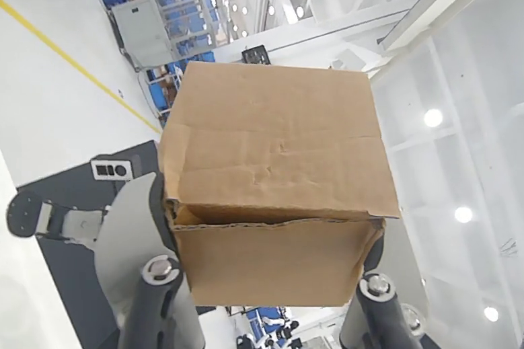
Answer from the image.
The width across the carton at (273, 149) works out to 72 mm.
